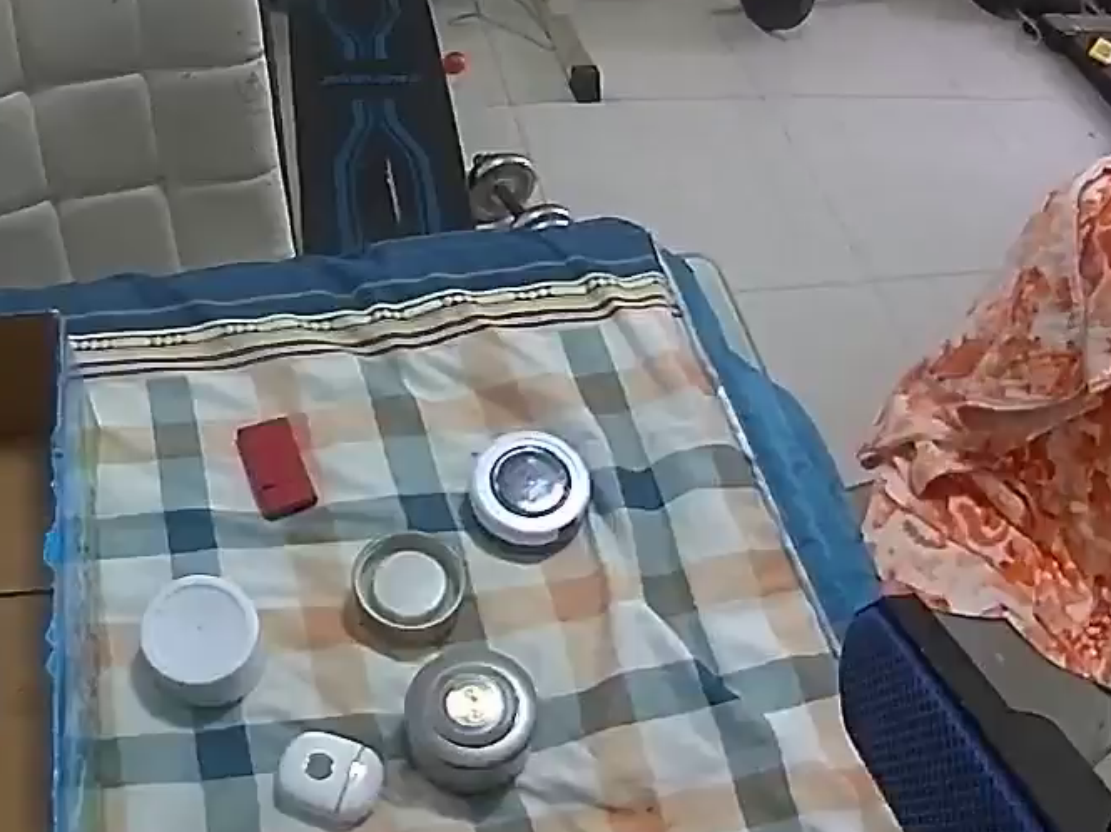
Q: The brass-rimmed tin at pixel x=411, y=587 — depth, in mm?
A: 592 mm
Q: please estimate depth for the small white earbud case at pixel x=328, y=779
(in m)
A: 0.510 m
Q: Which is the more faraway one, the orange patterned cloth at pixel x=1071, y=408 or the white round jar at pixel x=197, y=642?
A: the orange patterned cloth
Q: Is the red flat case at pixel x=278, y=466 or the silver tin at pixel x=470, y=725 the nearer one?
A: the silver tin
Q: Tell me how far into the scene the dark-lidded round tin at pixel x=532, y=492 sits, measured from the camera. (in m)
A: 0.637 m
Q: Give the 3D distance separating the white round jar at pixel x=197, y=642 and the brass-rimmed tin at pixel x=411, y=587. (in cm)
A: 13.1 cm
